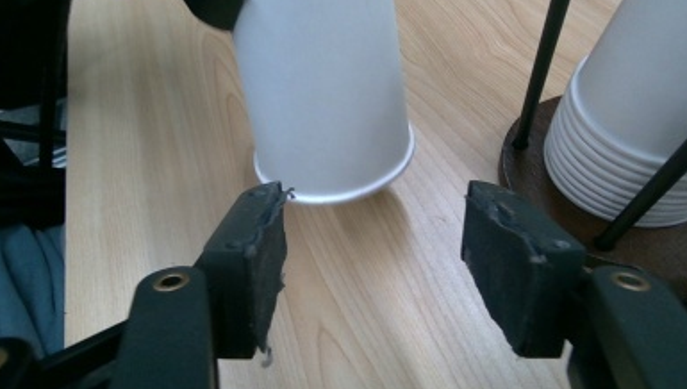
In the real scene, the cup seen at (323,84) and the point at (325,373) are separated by 125 millimetres, point to point.
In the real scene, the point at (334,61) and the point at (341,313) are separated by 118 millimetres, point to point.
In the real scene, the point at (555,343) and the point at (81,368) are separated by 84 millimetres, point to point.
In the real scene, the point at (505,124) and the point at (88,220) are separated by 266 millimetres, point to point.
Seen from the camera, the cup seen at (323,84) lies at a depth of 129 millimetres.
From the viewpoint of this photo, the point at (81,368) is 63 millimetres away.
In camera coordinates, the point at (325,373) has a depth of 174 millimetres.
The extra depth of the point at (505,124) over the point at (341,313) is 45 millimetres.
